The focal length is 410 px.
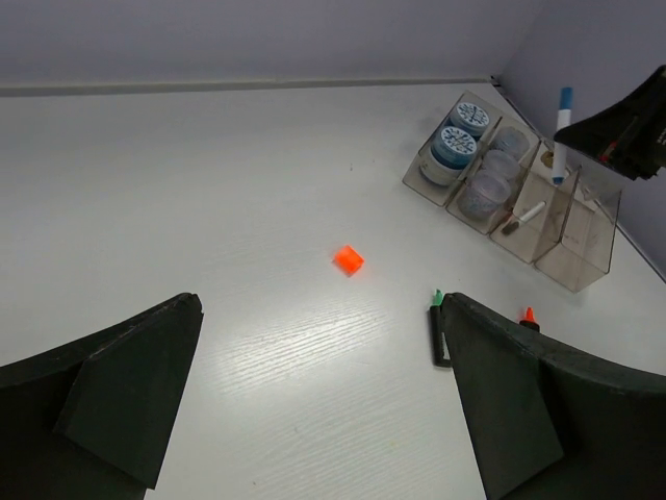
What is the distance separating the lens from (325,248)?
520 mm

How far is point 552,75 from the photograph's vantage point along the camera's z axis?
32.72 inches

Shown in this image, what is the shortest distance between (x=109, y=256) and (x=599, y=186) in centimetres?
75.4

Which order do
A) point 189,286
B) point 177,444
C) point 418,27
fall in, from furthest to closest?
point 418,27, point 189,286, point 177,444

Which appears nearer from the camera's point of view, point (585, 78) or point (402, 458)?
point (402, 458)

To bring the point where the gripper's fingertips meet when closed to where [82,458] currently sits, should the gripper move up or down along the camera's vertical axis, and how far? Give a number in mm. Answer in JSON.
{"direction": "down", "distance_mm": 25}

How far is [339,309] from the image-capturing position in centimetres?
47.7

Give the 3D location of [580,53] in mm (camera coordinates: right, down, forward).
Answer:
(471, -390, 776)

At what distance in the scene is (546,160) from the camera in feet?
2.34

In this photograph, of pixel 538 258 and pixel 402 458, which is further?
pixel 538 258

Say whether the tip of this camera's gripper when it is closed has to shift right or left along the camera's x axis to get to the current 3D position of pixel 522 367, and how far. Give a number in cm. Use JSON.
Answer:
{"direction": "right", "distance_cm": 4.6}

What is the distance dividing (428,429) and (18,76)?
690 millimetres

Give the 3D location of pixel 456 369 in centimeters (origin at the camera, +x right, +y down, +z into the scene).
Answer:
(4.1, 3.8, 13.7)

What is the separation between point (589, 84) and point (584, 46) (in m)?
0.07

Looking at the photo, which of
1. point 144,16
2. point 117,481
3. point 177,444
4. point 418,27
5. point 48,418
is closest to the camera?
point 48,418

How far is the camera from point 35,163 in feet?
1.55

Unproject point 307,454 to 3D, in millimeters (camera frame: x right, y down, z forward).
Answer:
(-27, 187, 382)

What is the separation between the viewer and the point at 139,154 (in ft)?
1.71

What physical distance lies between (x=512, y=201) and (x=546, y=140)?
0.20 m

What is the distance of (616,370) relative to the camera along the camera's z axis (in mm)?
76

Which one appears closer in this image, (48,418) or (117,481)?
(48,418)

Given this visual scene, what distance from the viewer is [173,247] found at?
0.46 m

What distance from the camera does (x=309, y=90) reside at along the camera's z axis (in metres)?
0.70

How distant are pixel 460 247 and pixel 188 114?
43.7cm

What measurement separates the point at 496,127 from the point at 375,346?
0.47 meters

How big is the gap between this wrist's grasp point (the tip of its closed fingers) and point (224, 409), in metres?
0.28

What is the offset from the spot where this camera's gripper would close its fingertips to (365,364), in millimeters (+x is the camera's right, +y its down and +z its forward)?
(39, 102, 298)
